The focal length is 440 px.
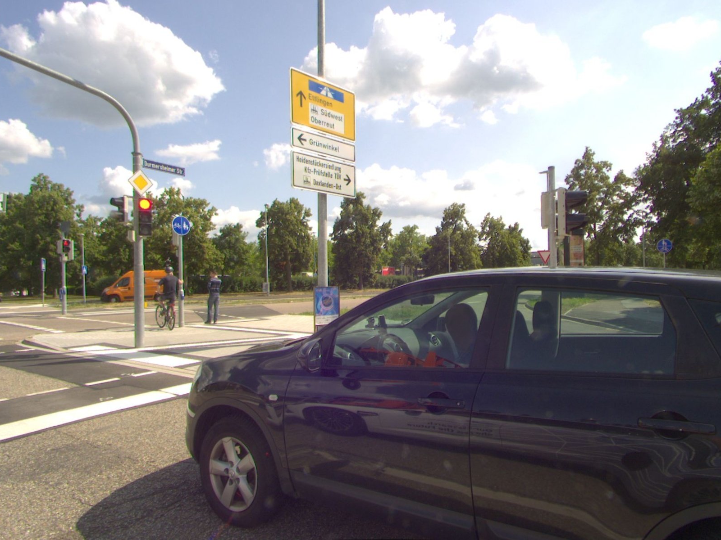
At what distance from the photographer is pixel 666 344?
2.78 meters

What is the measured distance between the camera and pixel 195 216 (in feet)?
135

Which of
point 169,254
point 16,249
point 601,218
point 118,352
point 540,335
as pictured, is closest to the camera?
point 540,335

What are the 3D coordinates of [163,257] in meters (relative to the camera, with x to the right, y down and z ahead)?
(-18.69, -1.18, 43.19)

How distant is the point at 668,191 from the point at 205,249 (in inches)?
1451

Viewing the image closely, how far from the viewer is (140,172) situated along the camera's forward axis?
10.1 metres

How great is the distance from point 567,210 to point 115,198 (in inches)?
358

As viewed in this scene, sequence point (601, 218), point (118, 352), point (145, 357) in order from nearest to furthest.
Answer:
1. point (145, 357)
2. point (118, 352)
3. point (601, 218)

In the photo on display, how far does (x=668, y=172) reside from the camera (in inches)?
1130

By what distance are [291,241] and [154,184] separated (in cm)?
3487

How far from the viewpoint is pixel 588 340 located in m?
3.02

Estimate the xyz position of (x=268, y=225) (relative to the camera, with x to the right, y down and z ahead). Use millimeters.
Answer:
(-9683, -4556, 47823)

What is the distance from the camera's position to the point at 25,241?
1971 inches

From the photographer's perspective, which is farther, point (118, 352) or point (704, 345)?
point (118, 352)

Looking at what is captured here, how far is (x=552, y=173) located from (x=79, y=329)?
547 inches

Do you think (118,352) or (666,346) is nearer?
(666,346)

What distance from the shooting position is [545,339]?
2769mm

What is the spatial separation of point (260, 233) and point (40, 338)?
3737cm

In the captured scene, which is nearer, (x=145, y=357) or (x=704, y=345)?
(x=704, y=345)

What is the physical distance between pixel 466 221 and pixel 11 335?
6119 cm

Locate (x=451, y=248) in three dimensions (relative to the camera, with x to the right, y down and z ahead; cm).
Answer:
(1327, -303, 6347)

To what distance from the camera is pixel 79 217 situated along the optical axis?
5412 cm

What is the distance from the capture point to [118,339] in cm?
1137
